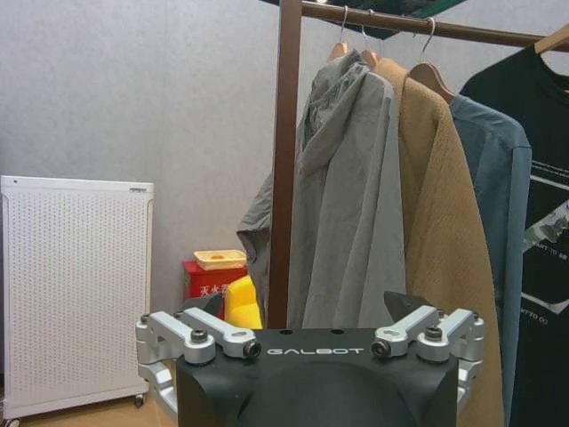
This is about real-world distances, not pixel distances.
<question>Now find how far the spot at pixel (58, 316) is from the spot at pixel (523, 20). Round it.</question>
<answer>About 8 feet.</answer>
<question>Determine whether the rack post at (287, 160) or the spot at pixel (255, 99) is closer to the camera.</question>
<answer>The rack post at (287, 160) sits closer.</answer>
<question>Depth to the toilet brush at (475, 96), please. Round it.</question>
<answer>I can't answer that: there isn't a toilet brush in the photo.</answer>
